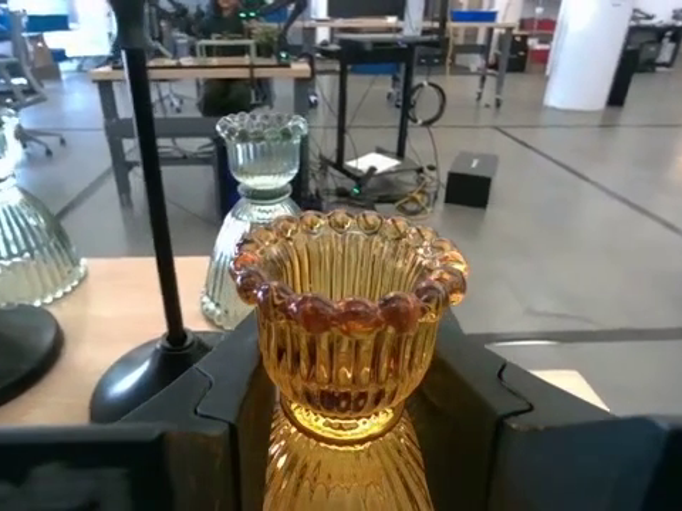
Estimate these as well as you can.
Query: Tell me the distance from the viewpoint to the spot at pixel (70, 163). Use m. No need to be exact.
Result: 3.45 meters
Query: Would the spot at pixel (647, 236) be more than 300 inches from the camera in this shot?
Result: no
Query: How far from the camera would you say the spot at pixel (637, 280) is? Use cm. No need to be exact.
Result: 224 centimeters
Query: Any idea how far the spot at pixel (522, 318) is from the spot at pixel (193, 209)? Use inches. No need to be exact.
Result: 76 inches
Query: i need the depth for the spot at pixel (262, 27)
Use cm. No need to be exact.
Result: 272 centimeters
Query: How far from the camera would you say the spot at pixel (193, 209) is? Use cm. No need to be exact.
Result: 280 centimeters
